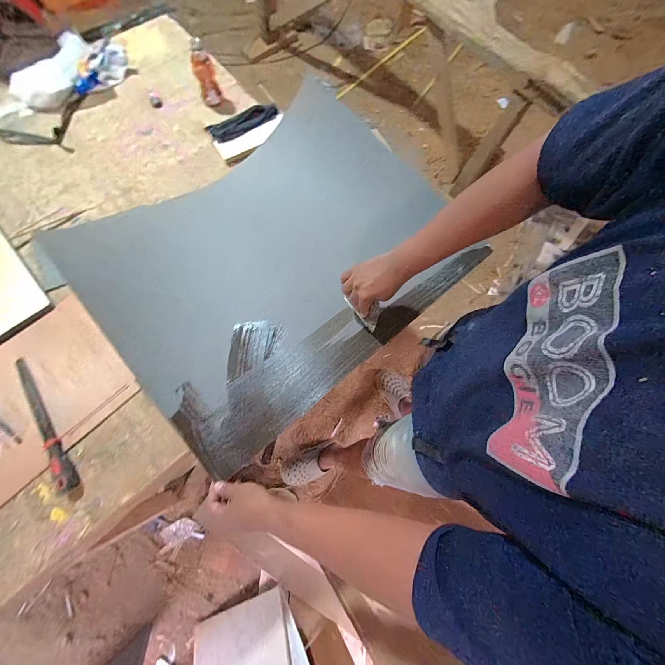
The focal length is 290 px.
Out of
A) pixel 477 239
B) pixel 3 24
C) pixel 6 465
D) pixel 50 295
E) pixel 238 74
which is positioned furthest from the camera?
pixel 238 74

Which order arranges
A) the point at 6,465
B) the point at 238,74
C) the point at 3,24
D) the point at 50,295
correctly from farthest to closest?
the point at 238,74 → the point at 3,24 → the point at 50,295 → the point at 6,465

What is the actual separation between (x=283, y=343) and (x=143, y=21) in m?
1.29

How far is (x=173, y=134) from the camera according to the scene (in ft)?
2.75

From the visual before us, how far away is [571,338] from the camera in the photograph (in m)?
0.26

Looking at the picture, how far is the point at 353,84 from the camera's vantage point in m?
2.08

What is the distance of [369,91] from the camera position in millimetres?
2102

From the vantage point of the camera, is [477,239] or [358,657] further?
[358,657]

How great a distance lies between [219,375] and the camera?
61.0 cm

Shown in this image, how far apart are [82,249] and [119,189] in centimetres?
28.7

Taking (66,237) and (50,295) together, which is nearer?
(66,237)

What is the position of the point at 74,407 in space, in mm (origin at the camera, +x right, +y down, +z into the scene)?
(-529, 154, 600)

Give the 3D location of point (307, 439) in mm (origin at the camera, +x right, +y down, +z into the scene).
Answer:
(-115, 483, 1320)

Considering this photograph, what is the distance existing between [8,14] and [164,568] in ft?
6.63

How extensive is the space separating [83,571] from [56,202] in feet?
4.68

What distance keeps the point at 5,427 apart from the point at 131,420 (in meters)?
0.24

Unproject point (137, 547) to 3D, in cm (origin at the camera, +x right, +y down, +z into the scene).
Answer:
(-83.2, 92.0, 125.2)

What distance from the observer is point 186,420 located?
56.7 cm

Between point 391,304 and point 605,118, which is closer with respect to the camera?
point 605,118

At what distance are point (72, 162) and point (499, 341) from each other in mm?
1149

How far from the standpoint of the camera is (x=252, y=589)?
3.807 feet

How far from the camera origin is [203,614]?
1154 mm

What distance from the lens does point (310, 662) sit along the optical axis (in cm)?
103.4
